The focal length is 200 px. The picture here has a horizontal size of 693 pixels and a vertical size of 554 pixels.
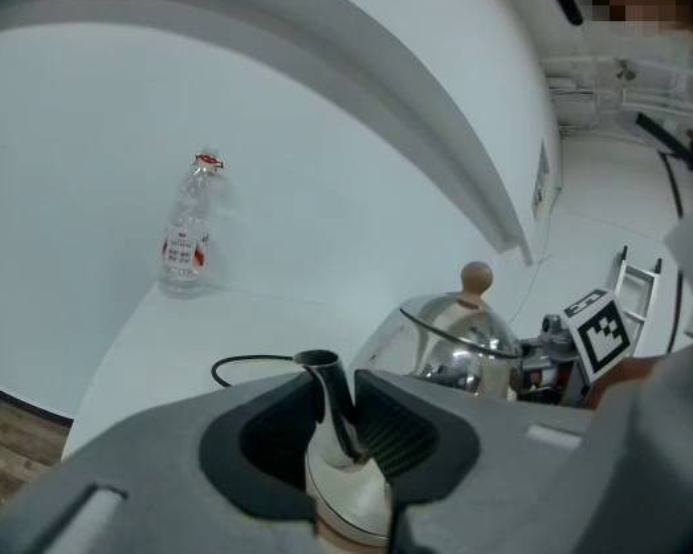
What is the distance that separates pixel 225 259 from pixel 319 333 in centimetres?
28.1

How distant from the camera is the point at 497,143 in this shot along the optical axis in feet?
1.69

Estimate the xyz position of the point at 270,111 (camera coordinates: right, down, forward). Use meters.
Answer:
(-0.151, -0.341, 0.328)

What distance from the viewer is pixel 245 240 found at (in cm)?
40.7

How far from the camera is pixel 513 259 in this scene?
113.6cm

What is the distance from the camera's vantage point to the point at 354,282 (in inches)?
23.75

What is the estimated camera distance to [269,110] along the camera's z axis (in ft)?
1.07

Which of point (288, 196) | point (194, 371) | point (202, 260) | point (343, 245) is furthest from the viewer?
point (343, 245)

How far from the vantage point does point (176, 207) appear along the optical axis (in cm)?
30.9

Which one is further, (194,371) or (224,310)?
(224,310)

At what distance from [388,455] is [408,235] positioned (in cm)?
63.6

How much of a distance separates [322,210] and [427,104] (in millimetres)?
404

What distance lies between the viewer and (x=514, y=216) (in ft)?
2.56

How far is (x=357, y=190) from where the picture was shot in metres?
0.49

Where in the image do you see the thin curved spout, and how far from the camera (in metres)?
(326, 398), 0.091 metres

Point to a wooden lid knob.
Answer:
(476, 276)

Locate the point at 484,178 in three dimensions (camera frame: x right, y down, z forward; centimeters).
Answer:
(51.9, -37.1, 63.1)

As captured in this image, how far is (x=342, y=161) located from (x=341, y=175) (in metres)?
0.04

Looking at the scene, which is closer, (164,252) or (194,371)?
(194,371)
